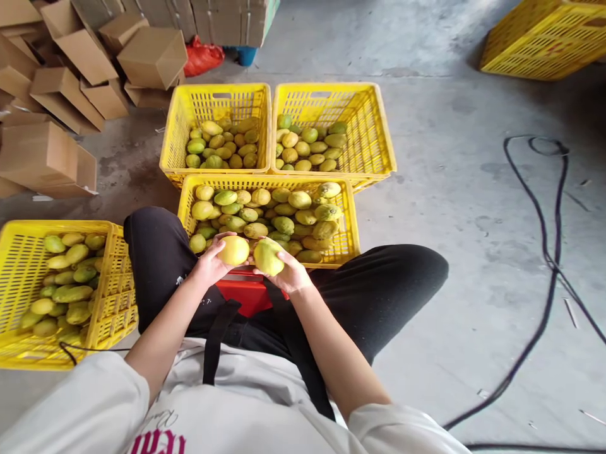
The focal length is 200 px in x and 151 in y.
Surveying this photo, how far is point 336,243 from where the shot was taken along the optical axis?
2.241 ft

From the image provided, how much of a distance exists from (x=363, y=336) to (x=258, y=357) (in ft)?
0.568

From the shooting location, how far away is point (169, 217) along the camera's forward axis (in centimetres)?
34.4

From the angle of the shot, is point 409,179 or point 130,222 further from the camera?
point 409,179

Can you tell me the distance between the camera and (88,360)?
164 millimetres

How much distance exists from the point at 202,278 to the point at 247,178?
43.3 cm

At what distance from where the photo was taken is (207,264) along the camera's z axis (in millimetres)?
315

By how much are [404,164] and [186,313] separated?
1140mm

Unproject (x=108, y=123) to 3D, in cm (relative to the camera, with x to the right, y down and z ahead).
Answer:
(-92.4, -70.2, 70.0)

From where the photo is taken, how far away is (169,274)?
298 millimetres

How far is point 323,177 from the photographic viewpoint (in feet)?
2.130

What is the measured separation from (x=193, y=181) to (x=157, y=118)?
713 millimetres

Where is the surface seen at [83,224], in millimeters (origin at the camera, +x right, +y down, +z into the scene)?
(-635, -11, 394)

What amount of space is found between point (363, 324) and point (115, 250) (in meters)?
0.630

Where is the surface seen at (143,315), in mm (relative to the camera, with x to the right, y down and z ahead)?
(-274, 218, 277)

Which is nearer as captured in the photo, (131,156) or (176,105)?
(176,105)

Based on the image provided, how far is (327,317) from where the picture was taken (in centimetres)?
36.4

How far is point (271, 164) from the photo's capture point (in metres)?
0.603

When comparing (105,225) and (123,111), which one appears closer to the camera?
(105,225)

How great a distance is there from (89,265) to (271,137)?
839 mm

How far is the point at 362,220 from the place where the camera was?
944 mm

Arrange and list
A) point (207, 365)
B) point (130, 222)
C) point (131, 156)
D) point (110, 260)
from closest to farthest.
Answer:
point (207, 365) < point (130, 222) < point (110, 260) < point (131, 156)

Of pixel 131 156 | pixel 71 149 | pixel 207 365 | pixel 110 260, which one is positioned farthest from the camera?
pixel 131 156
